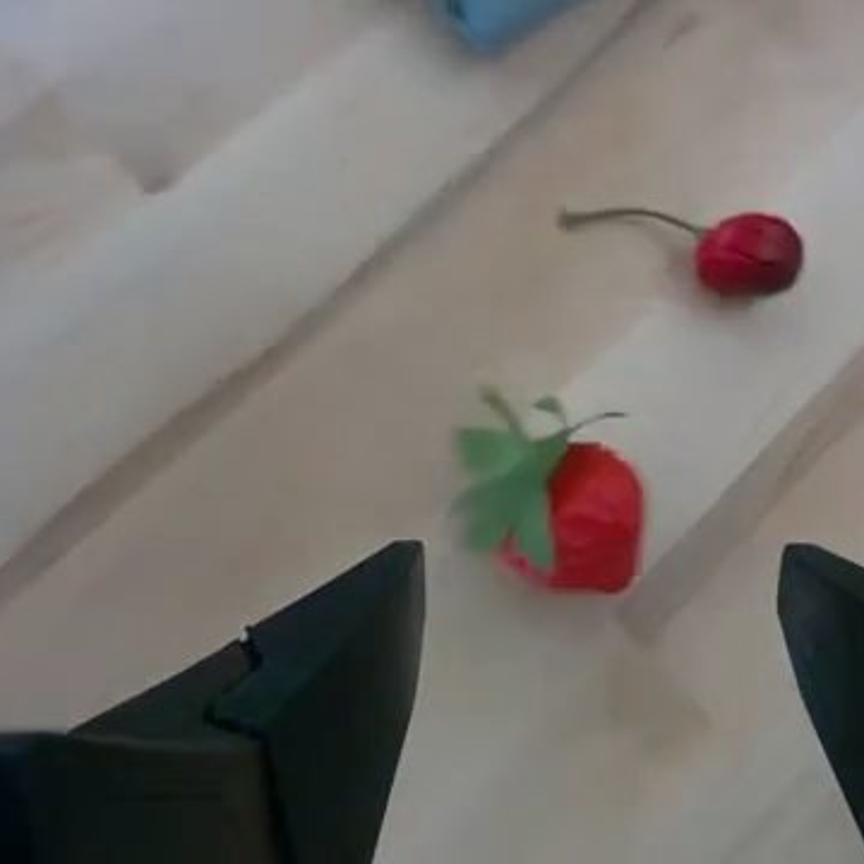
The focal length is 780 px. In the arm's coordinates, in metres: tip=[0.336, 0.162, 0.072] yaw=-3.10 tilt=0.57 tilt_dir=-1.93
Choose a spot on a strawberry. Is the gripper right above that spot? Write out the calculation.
Strawberry: pixel (565, 510)
Going straight down, the gripper lands at: (531, 577)
Offset right in the picture ≈ 0.006 m
Offset up in the picture ≈ 0.013 m
Picture right, in the arm's axes = (cos(yaw), sin(yaw)) = (cos(-3.10), sin(-3.10)) = (-0.999, -0.042)
Picture up, in the arm's axes = (-sin(yaw), cos(yaw)) = (0.042, -0.999)
Move = offset right * picture right + offset up * picture up = 0.006 * (-0.999, -0.042) + 0.013 * (0.042, -0.999) = (-0.005, -0.013) m
New position = tip + move = (0.336, 0.162) + (-0.005, -0.013) = (0.331, 0.149) m
Distance to move = sqrt((-0.005)^2 + (-0.013)^2) = 0.014 m
Lined up (within 0.02 m)? 0.014 < 0.02, so yes
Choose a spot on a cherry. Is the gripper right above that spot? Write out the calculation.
Cherry: pixel (745, 253)
Going straight down, the gripper lands at: (531, 577)
Offset right in the picture ≈ 0.049 m
Offset up in the picture ≈ 0.072 m
Picture right, in the arm's axes = (cos(yaw), sin(yaw)) = (cos(-3.10), sin(-3.10)) = (-0.999, -0.042)
Picture up, in the arm's axes = (-sin(yaw), cos(yaw)) = (0.042, -0.999)
Move = offset right * picture right + offset up * picture up = 0.049 * (-0.999, -0.042) + 0.072 * (0.042, -0.999) = (-0.046, -0.074) m
New position = tip + move = (0.336, 0.162) + (-0.046, -0.074) = (0.290, 0.088) m
Distance to move = sqrt((-0.046)^2 + (-0.074)^2) = 0.087 m
Lined up (within 0.02 m)? 0.087 >= 0.02, so no
